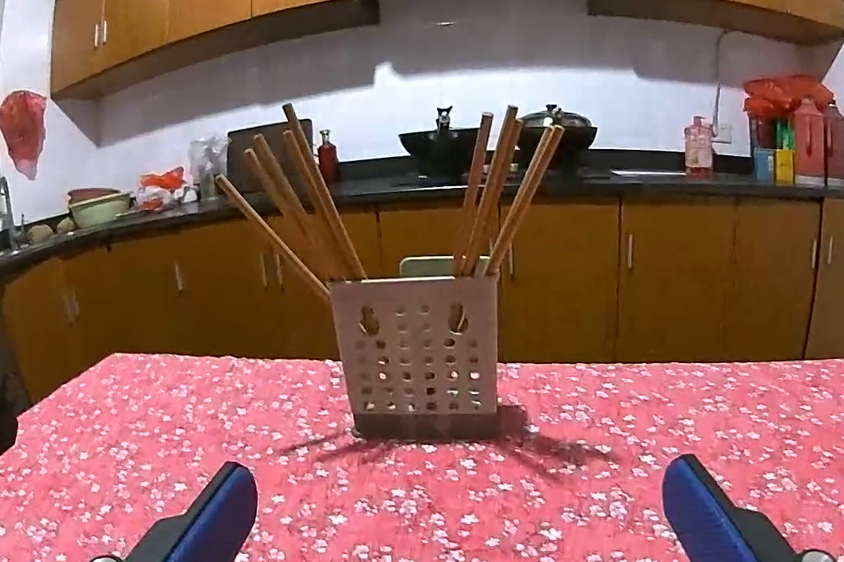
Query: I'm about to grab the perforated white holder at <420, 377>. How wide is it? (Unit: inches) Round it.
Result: I'd say 5 in.
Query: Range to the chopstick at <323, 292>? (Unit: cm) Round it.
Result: Depth: 38 cm.
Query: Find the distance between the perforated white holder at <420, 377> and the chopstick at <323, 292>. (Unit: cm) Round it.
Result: Close to 10 cm.
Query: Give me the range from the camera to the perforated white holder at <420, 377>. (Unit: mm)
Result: About 392 mm from the camera.
